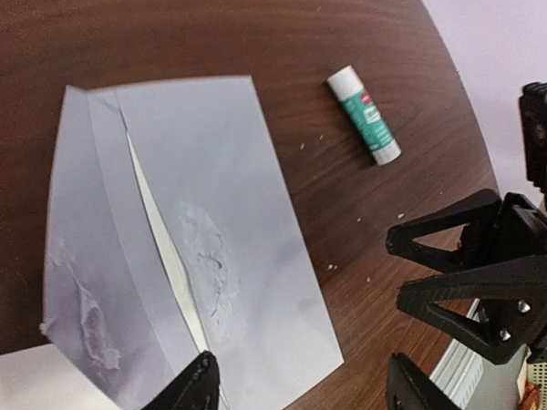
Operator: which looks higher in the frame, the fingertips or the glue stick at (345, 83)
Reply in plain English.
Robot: The glue stick at (345, 83) is higher in the frame.
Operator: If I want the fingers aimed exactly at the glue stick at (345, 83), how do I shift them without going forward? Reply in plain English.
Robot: Lining the jaws up with the glue stick requires a translation of 34 millimetres right and 85 millimetres up.
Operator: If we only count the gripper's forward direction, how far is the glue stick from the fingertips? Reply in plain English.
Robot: Only counting the approach direction, the glue stick is forward of the fingertip plane by 197 millimetres.
